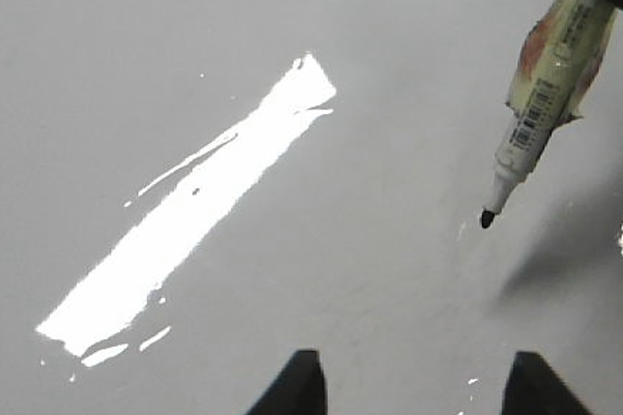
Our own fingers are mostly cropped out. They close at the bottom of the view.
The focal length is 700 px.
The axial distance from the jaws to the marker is 4.9 in.
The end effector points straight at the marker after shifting 1.9 in right and 1.6 in up.
